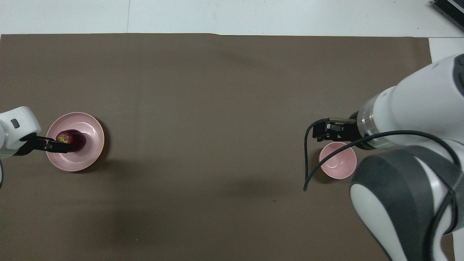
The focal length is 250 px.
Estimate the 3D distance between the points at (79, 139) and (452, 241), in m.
1.283
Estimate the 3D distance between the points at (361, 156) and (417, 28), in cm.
54.9
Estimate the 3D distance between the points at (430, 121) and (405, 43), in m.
0.842
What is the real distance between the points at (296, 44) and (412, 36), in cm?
43.2
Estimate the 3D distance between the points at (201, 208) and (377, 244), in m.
0.602
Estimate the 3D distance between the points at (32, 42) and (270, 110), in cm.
92.2
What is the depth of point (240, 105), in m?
0.896
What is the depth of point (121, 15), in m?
0.940
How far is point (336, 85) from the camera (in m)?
0.902
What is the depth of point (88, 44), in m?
0.923
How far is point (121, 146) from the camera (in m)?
0.859
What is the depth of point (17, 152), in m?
0.571
